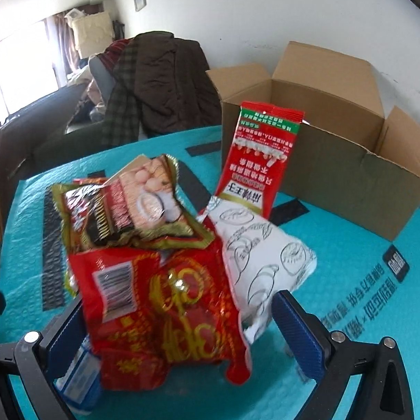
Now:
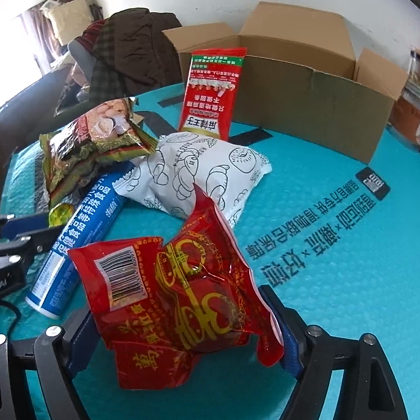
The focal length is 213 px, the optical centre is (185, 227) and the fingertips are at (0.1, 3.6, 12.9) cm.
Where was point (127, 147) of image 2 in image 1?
[176, 237]
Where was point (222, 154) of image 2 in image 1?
[274, 250]
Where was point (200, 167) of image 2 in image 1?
[249, 264]
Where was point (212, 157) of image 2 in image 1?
[263, 252]
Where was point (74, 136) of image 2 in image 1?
[109, 215]
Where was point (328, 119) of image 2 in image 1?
[366, 199]
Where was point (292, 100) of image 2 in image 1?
[336, 176]
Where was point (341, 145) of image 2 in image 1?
[372, 223]
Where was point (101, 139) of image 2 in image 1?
[147, 226]
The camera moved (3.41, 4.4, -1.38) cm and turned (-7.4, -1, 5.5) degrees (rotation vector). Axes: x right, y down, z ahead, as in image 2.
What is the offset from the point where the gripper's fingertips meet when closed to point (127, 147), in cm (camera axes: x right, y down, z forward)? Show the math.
Match in image 1: (176, 237)
Lens distortion: too large to triangulate
Depth by eye ≈ 12.7 cm
Right of the camera ≈ -3.8 cm
Down from the camera ≈ -5.2 cm
Offset = (right, down, depth) - fingertips = (-3.8, -5.2, 12.7) - (0.1, 3.6, 12.9) = (-3.9, -8.8, -0.2) cm
Would the fingertips close on that exact spot? no
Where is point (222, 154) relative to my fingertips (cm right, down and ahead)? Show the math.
Match in image 1: (274, 250)
Lens distortion: too large to triangulate
Depth by eye ≈ 13.1 cm
Right of the camera ≈ 2.4 cm
Down from the camera ≈ -4.7 cm
Offset = (right, down, depth) - fingertips = (2.4, -4.7, 13.1) - (0.1, 3.6, 12.9) = (2.3, -8.3, 0.2) cm
Would the fingertips close on that exact spot? no
